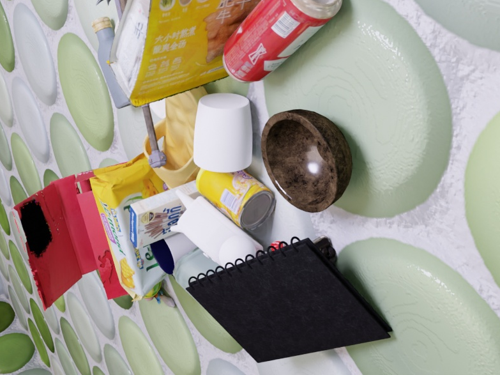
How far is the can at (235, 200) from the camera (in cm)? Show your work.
Edges: (199, 170), (263, 223)
Physical size ≈ 11.9 cm
Size in pixels = √((263 − 199)² + (223 − 170)²) = 83 px
Focal length ≈ 590 px
Depth = focal length × physical size ÷ size in pixels = 590 × 11.9 ÷ 83 = 84.6 cm
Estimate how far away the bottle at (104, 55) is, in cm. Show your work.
Edges: (100, 17), (120, 108)
Physical size ≈ 16.8 cm
Size in pixels = √((120 − 100)² + (108 − 17)²) = 93 px
Depth = focal length × physical size ÷ size in pixels = 590 × 16.8 ÷ 93 = 106.6 cm
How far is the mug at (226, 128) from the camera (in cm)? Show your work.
Edges: (222, 93), (222, 172)
Physical size ≈ 11.1 cm
Size in pixels = 172 − 93 = 79 px
Depth = focal length × physical size ÷ size in pixels = 590 × 11.1 ÷ 79 = 82.9 cm
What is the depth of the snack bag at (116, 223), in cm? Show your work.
Edges: (114, 165), (152, 296)
Physical size ≈ 24.3 cm
Size in pixels = √((152 − 114)² + (296 − 165)²) = 136 px
Depth = focal length × physical size ÷ size in pixels = 590 × 24.3 ÷ 136 = 105.4 cm
